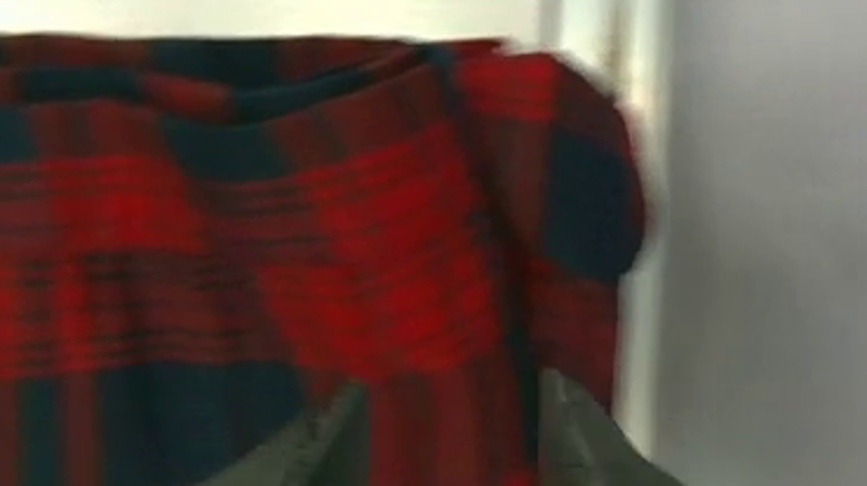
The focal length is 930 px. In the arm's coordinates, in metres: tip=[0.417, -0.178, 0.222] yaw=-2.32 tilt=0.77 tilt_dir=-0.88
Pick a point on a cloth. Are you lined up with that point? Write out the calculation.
Cloth: at (36, 292)
Spot straight below the gripper: (418, 296)
Error right in the image ~ -0.105 m
Error up in the image ~ 0.003 m
Image right, in the arm's axes = (cos(yaw), sin(yaw)) = (cos(-2.32), sin(-2.32)) = (-0.681, -0.732)
Image up, in the arm's axes = (-sin(yaw), cos(yaw)) = (0.732, -0.681)
Move = error right * image right + error up * image up = -0.105 * (-0.681, -0.732) + 0.003 * (0.732, -0.681) = (0.074, 0.075) m
Target = tip + move = (0.417, -0.178) + (0.074, 0.075) = (0.491, -0.103) m
Distance to move = sqrt(0.074**2 + 0.075**2) = 0.105 m
Lined up (within 0.02 m)? 0.105 >= 0.02, so no
